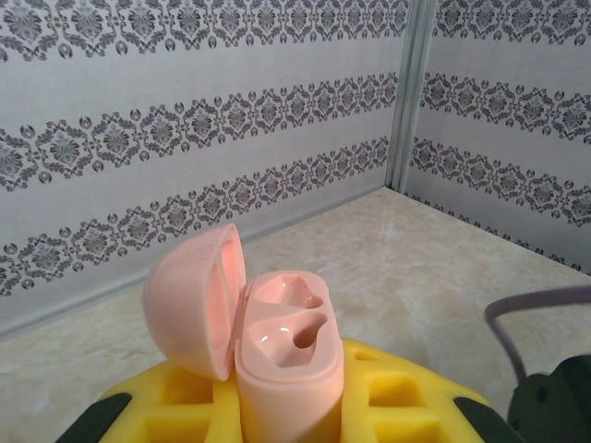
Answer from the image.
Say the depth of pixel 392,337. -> Approximately 447 millimetres
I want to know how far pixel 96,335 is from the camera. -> Approximately 449 millimetres
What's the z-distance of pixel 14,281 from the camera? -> Approximately 456 millimetres
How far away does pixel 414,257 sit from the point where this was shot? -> Approximately 591 millimetres
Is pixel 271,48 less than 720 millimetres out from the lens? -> Yes
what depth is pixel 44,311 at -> Approximately 490 millimetres
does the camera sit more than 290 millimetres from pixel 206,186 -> Yes
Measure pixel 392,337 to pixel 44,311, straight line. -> Approximately 464 millimetres
